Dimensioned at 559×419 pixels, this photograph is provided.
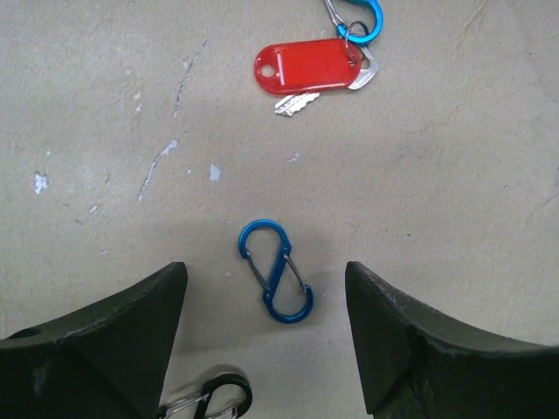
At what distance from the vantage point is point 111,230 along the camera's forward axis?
14.6 centimetres

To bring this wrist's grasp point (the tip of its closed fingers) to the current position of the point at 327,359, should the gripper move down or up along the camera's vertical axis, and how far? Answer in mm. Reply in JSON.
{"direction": "down", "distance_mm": 48}

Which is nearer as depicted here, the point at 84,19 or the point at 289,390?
the point at 84,19

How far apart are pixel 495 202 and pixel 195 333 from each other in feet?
0.548

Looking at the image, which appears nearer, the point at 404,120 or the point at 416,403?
the point at 416,403

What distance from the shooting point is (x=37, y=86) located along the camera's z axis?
0.137 m

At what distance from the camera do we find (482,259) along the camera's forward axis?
7.12 inches

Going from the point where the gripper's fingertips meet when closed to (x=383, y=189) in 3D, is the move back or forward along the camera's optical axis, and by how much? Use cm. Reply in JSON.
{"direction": "forward", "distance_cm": 1.9}

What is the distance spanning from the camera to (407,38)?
16.4 centimetres

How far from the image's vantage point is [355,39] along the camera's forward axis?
15.3cm

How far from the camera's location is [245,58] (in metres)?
0.151

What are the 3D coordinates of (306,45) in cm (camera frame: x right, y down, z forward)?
(1.0, -7.5, 15.1)

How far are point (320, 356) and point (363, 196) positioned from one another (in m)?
0.082

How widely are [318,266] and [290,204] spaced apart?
1.30 inches

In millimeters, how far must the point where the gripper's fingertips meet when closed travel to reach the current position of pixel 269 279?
12

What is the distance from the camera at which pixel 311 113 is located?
0.158m

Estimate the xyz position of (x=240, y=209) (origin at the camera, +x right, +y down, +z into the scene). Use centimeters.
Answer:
(-2.0, -0.1, 15.5)

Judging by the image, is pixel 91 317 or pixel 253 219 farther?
pixel 253 219

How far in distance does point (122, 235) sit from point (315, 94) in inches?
4.19

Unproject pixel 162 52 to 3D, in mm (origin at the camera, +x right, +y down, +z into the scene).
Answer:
(-52, -68, 144)

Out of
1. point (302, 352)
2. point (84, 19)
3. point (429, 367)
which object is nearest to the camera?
point (429, 367)

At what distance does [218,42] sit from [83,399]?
0.455 ft

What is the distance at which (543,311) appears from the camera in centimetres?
19.1

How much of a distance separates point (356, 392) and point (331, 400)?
14 millimetres

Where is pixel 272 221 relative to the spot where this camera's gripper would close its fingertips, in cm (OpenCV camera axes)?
(0.3, -2.1, 0.9)

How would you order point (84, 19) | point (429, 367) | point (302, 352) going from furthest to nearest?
point (302, 352) > point (84, 19) > point (429, 367)

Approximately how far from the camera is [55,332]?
72 mm
